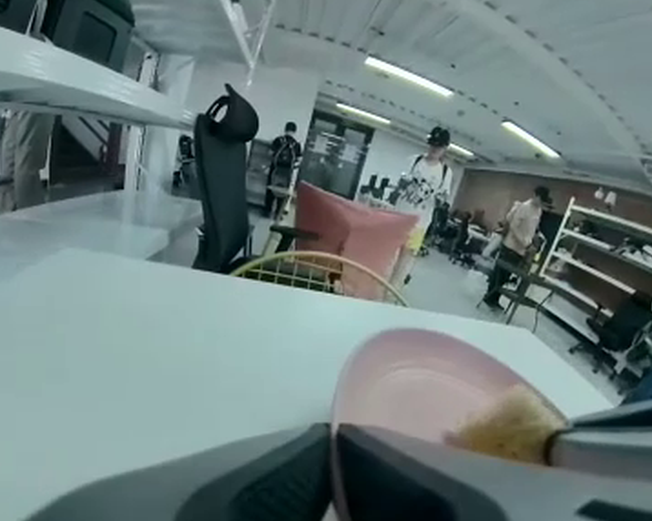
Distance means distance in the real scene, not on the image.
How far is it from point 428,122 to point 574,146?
8.553 feet

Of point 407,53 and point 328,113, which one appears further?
point 328,113

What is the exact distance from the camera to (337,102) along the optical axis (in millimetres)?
4870

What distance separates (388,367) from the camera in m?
0.16

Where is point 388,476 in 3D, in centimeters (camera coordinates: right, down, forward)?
(2.0, 6.9, 7.1)

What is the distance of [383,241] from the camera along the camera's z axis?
1.41 metres

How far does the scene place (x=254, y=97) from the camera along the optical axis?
14.607 feet

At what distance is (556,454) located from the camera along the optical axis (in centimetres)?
8.7

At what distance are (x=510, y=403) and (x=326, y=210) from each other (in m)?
1.25

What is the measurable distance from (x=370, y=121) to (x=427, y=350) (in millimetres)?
5561

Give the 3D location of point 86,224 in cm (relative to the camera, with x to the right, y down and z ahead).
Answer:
(-80.4, -14.0, 77.0)

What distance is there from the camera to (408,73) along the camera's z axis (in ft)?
9.96

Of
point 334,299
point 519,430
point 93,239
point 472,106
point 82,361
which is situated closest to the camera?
point 519,430

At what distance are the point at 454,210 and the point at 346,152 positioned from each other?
2.59 metres

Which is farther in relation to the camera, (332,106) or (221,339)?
(332,106)

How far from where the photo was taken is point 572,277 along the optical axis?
3.53 metres

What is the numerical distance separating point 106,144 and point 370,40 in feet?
12.49

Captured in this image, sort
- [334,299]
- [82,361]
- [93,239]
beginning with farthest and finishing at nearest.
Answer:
[93,239] > [334,299] > [82,361]

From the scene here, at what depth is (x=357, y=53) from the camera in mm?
3537

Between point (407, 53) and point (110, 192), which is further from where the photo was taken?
point (407, 53)

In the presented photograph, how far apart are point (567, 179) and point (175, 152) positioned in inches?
224.59

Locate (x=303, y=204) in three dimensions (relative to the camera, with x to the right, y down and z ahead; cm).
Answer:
(-11.4, -27.9, 137.3)

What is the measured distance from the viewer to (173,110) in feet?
2.21
